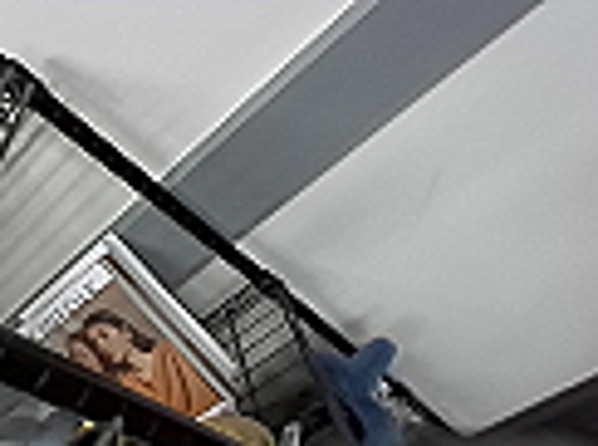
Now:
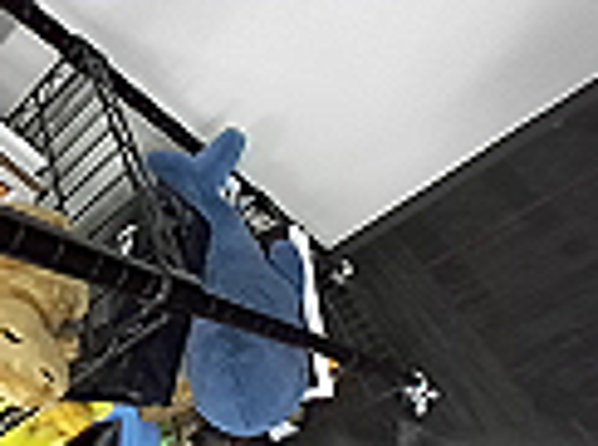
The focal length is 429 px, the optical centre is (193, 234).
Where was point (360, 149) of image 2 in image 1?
[498, 345]
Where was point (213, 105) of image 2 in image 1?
[360, 308]
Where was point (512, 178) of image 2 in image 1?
out of view
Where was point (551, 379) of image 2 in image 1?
out of view
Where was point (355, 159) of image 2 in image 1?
[493, 353]
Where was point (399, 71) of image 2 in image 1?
[534, 283]
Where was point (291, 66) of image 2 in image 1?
[432, 281]
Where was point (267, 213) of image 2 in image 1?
[408, 404]
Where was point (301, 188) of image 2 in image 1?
[437, 376]
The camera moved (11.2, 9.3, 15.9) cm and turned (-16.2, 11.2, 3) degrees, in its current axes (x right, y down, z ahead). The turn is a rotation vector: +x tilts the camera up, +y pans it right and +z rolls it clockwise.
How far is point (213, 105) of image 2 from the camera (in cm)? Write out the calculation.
Match in image 1: (360, 308)
Lens distortion: small
Corrected for the turn = (360, 308) rotated by (16.2, -11.2, -3) degrees = (268, 179)
Disparity in y = 179 - 105 = 74 px
Pixels from centre = 179 - 234 = -55 px
Depth = (focal length * move down - pixels from centre * move ahead) / disparity = (429 * 9.3 - (-55) * 15.9) / 74 = (3989.7 - (-874.5)) / 74 = 4864.2 / 74 = 65.7 cm
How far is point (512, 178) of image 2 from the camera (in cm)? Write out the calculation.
Match in image 1: out of view, so can't triangulate
Estimated depth: about 109.8 cm
